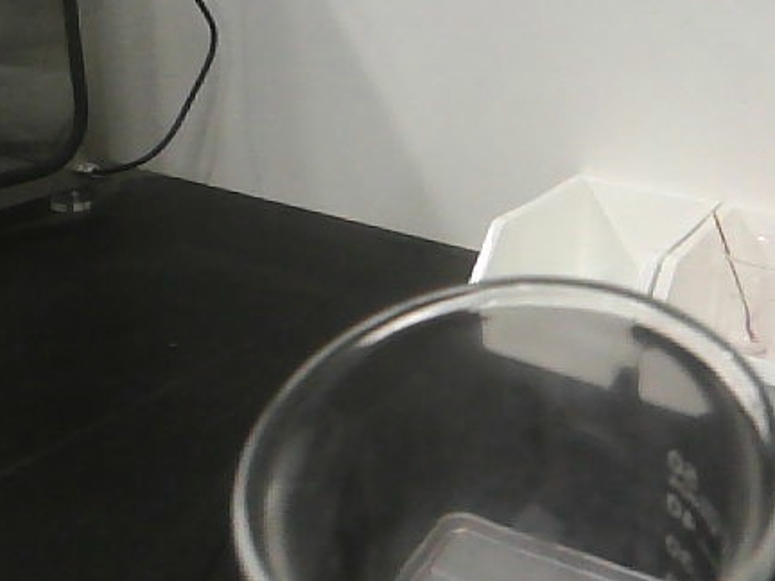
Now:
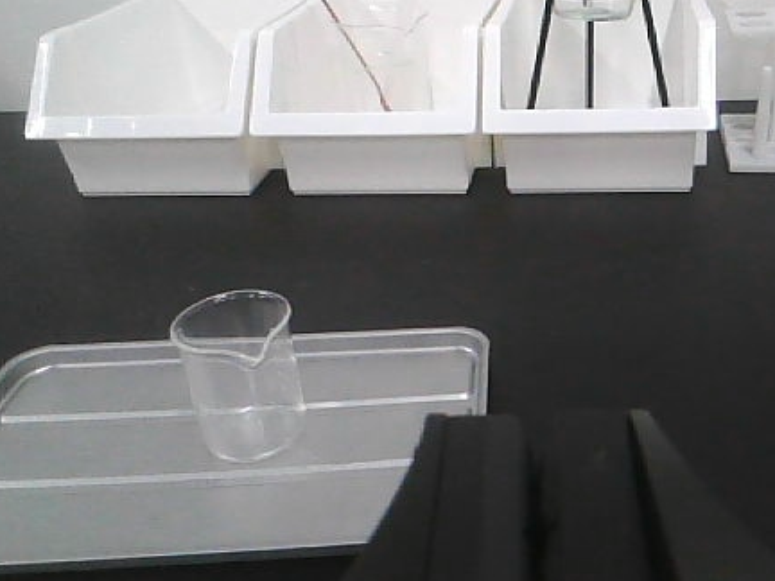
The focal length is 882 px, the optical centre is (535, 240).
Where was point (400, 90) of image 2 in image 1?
[767, 319]
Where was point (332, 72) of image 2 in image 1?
[711, 292]
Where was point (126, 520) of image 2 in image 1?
out of view
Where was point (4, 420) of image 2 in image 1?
[434, 571]
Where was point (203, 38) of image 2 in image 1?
[602, 224]
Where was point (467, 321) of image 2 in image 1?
out of view
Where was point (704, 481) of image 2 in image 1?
out of view
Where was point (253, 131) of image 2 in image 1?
hidden
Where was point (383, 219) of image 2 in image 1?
hidden
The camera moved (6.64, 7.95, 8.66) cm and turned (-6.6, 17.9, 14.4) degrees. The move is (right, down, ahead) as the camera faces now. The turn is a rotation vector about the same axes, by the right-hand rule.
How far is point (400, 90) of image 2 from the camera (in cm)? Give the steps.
In image 1: (767, 319)
Lens distortion: small
Corrected for the turn = (767, 319) rotated by (6.6, -17.9, -14.4) degrees = (488, 192)
Disparity in y = 192 - 90 = 102 px
Pixels from centre = 192 - 240 = -48 px
Depth = (focal length · move down - pixels from centre · move ahead) / disparity = (882 · 7.95 - (-48) · 8.66) / 102 = (7011.9 - (-415.68)) / 102 = 7427.58 / 102 = 72.8 cm
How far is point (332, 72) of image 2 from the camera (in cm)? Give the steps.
In image 1: (711, 292)
Lens distortion: small
Corrected for the turn = (711, 292) rotated by (6.6, -17.9, -14.4) degrees = (430, 180)
Disparity in y = 180 - 72 = 108 px
Pixels from centre = 180 - 240 = -60 px
Depth = (focal length · move down - pixels from centre · move ahead) / disparity = (882 · 7.95 - (-60) · 8.66) / 108 = (7011.9 - (-519.6)) / 108 = 7531.5 / 108 = 69.7 cm
